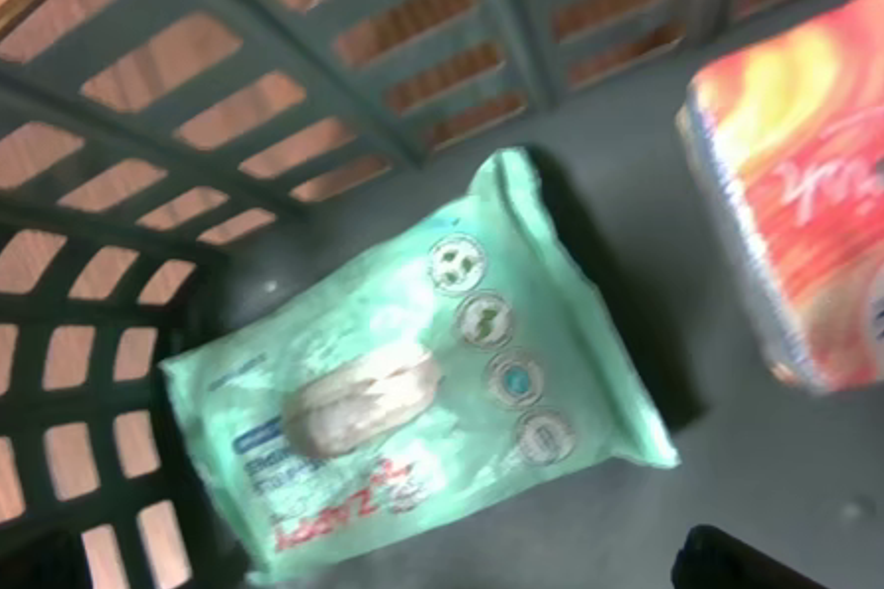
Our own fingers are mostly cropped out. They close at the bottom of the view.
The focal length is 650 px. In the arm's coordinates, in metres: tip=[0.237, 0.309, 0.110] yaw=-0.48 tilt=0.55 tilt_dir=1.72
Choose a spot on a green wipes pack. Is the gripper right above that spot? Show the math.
Green wipes pack: pixel (430, 388)
Going straight down, the gripper lands at: (463, 471)
Gap right in the picture ≈ -0.007 m
Gap up in the picture ≈ 0.021 m
Picture right, in the arm's axes = (cos(yaw), sin(yaw)) = (cos(-0.48), sin(-0.48)) = (0.887, -0.462)
Picture up, in the arm's axes = (-sin(yaw), cos(yaw)) = (0.462, 0.887)
Move = gap right · picture right + gap up · picture up = -0.007 · (0.887, -0.462) + 0.021 · (0.462, 0.887) = (0.003, 0.022) m
New position = tip + move = (0.237, 0.309) + (0.003, 0.022) = (0.240, 0.331) m
Distance to move = √(0.003² + 0.022²) = 0.022 m
Lined up (within 0.02 m)? 0.022 ≥ 0.02, so no
